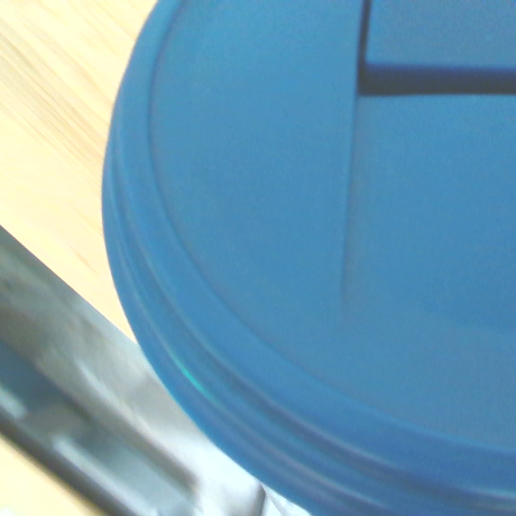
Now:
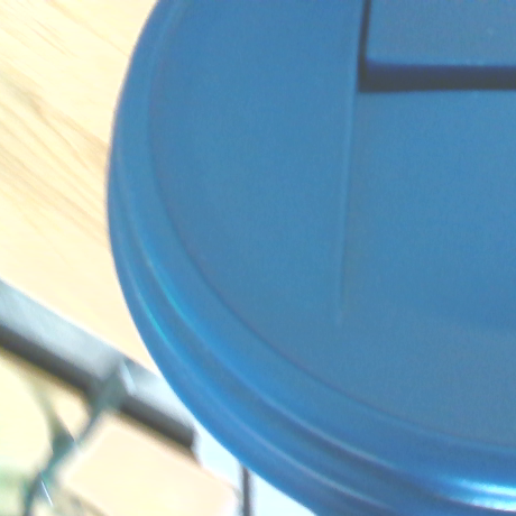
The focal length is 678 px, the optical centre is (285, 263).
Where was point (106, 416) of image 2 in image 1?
out of view
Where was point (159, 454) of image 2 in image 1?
out of view
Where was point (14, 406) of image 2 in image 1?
out of view
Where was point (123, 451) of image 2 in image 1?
out of view
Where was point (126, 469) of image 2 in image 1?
out of view
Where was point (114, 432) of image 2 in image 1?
out of view
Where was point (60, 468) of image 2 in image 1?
out of view
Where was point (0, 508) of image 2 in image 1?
out of view
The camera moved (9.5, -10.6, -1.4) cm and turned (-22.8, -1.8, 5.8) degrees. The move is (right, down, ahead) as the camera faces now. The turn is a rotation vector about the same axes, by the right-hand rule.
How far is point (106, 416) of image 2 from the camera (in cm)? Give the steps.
In image 1: out of view, so can't triangulate
Estimated depth ≈ 55.0 cm
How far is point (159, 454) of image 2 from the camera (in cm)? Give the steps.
In image 1: out of view, so can't triangulate
Estimated depth ≈ 56.8 cm
